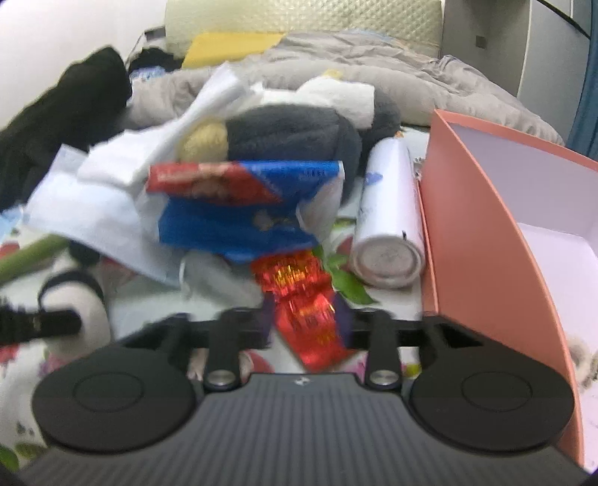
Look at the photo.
How far would I have to move to get from the white bottle at column 389, row 224 to the red foil packet at column 307, row 310 in a straight line? Answer in a sentence.
=> distance from the white bottle at column 389, row 224 to the red foil packet at column 307, row 310 is roughly 8.7 cm
Is the orange box at column 497, row 239 or is the white bottle at column 389, row 224 the farther one from the camera? Answer in a sentence.
=> For the orange box at column 497, row 239 versus the white bottle at column 389, row 224, the deeper object is the white bottle.
how far away is the red foil packet at column 307, row 310 from the camera in this shot
Answer in a sentence.
=> Relative to the camera, the red foil packet at column 307, row 310 sits at a depth of 19.6 cm.
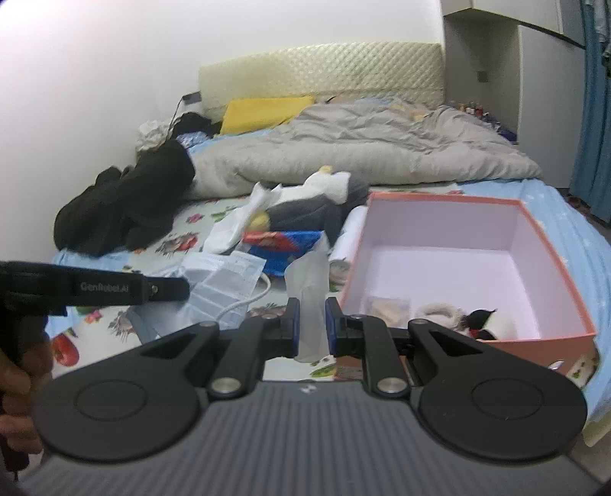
How far would I have to move to get from the translucent pouch at column 308, row 279 to the pink box at column 546, row 246 in a straight line? Answer in a sentence.
=> distance from the translucent pouch at column 308, row 279 to the pink box at column 546, row 246 is roughly 39.1 cm
Is the translucent pouch at column 308, row 279 or is the point at column 362, row 130 the farther one from the camera? Answer in a sentence.
=> For the translucent pouch at column 308, row 279 versus the point at column 362, row 130, the deeper object is the point at column 362, row 130.
how far away is the point at column 418, row 380 from the camera in this shot
Answer in a sentence.
=> Relative to the camera, the point at column 418, row 380 sits at a depth of 7.7 cm.
